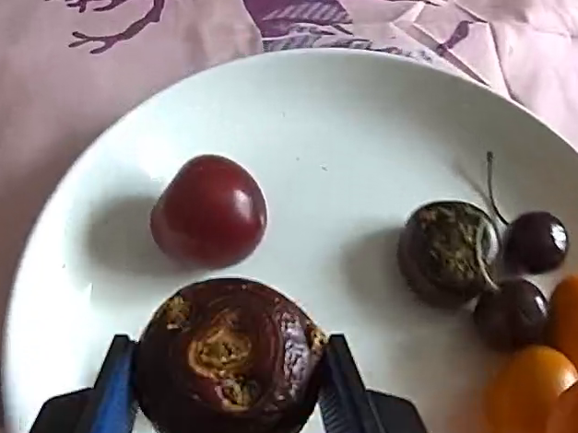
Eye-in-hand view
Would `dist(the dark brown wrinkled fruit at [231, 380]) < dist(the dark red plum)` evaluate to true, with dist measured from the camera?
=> yes
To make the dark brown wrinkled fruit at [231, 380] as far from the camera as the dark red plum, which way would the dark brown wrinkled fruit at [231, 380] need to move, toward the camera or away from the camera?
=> away from the camera
